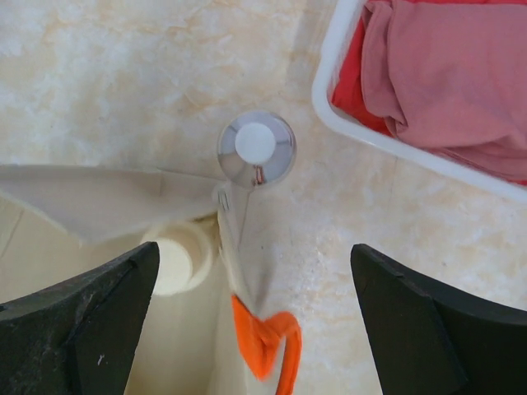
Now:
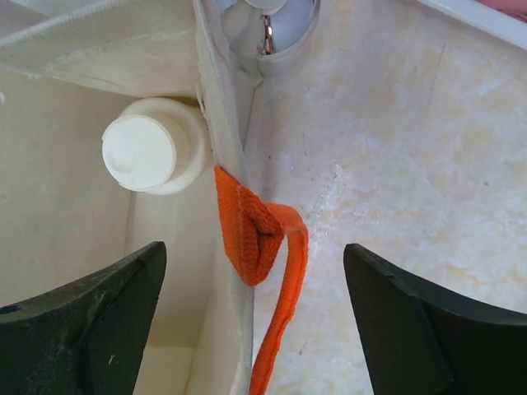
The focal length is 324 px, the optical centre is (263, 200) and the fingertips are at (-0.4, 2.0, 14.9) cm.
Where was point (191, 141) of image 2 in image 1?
[202, 251]
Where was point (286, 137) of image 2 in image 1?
[276, 230]
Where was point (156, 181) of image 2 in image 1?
[179, 285]
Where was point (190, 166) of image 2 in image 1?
[201, 269]
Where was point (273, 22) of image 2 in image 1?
[264, 168]
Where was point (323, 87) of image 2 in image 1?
[304, 190]
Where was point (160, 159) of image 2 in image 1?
[179, 268]
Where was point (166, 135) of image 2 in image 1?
[185, 251]
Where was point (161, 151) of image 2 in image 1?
[181, 262]
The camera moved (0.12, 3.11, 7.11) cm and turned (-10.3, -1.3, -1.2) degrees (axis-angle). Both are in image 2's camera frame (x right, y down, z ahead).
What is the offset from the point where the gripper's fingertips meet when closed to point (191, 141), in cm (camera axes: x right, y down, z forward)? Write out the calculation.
Same point in image 1: (202, 251)
Lens distortion: small
Without the rotation = (202, 251) rotated by (10.3, 1.3, 1.2) degrees = (210, 191)
Parallax in y = 191 - 141 = 50 px
Pixels from centre = 191 - 200 = -9 px
Depth = (focal length × move down - pixels from centre × move ahead) / parallax = (324 × 3.11 - (-9) × 7.11) / 50 = (1007.64 - (-63.99)) / 50 = 1071.63 / 50 = 21.4 cm
Right of the camera = (x - centre x) × depth / focal length = (191 - 263) × 21.4 / 324 = -4.8 cm
Down from the camera = (y - centre y) × depth / focal length = (141 - 200) × 21.4 / 324 = -3.9 cm
From the fingertips = (right, down, depth) - fingertips = (-4.8, -3.9, 21.4) - (-0.4, 2.0, 14.9) = (-4.4, -5.9, 6.5) cm
Between the fingers? no
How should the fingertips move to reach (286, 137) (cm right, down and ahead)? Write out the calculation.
Same point in image 1: (276, 230)
Lens distortion: small
Without the rotation = (276, 230) rotated by (10.3, 1.3, 1.2) degrees = (283, 172)
Parallax in y = 172 - 137 = 35 px
Pixels from centre = 172 - 200 = -28 px
Depth = (focal length × move down - pixels from centre × move ahead) / parallax = (324 × 3.11 - (-28) × 7.11) / 35 = (1007.64 - (-199.08)) / 35 = 1206.72 / 35 = 34.5 cm
Right of the camera = (x - centre x) × depth / focal length = (286 - 263) × 34.5 / 324 = 2.4 cm
Down from the camera = (y - centre y) × depth / focal length = (137 - 200) × 34.5 / 324 = -6.7 cm
From the fingertips = (right, down, depth) - fingertips = (2.4, -6.7, 34.5) - (-0.4, 2.0, 14.9) = (2.8, -8.7, 19.6) cm
Between the fingers? no
